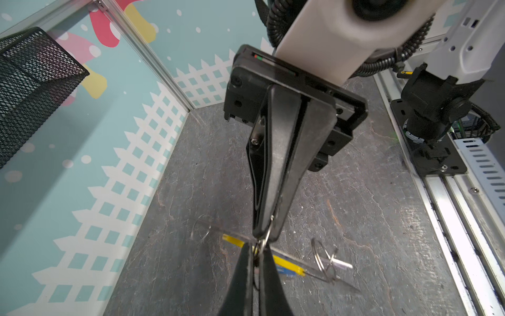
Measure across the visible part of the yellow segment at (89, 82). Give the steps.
Real span ≈ 5.5 cm
Opposite edges: (86, 89), (96, 73)
Span in the image = √((96 − 86)² + (89 − 73)²) = 19 px
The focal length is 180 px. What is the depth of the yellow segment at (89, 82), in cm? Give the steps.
Distance from the camera = focal length × real span / span in the image = 180 × 5.5 / 19 = 52.1 cm
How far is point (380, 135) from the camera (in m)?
0.423
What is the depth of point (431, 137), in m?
0.355
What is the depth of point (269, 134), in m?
0.103
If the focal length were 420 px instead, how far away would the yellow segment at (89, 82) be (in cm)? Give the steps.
Distance from the camera = focal length × real span / span in the image = 420 × 5.5 / 19 = 121.6 cm
